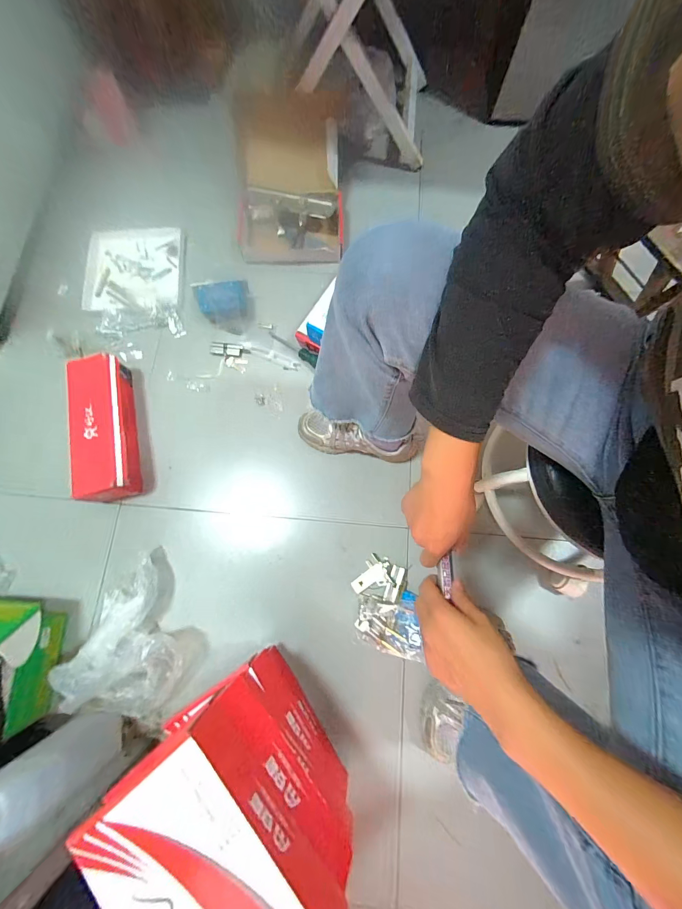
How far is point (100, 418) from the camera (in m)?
0.619
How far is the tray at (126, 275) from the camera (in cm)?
80.3
